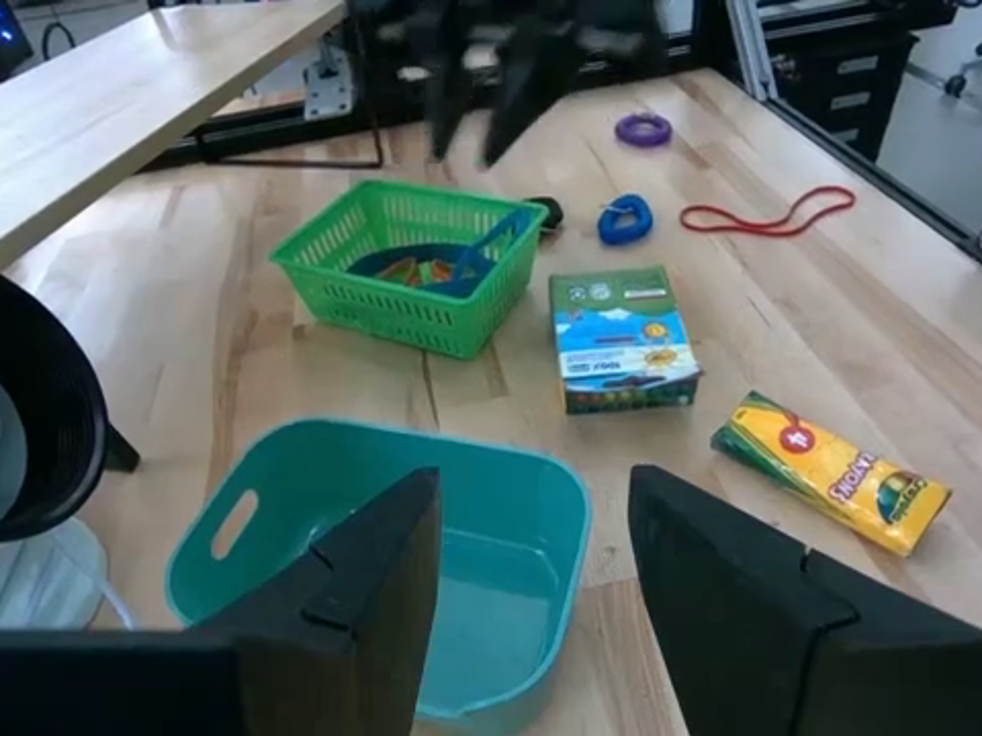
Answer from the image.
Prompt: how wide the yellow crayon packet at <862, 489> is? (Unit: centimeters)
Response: 3.4 cm

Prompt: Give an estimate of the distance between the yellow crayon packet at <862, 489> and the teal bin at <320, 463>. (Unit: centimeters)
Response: 24.4 cm

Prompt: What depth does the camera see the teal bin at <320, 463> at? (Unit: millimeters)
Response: 310 mm

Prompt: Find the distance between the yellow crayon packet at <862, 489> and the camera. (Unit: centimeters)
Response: 28.9 cm

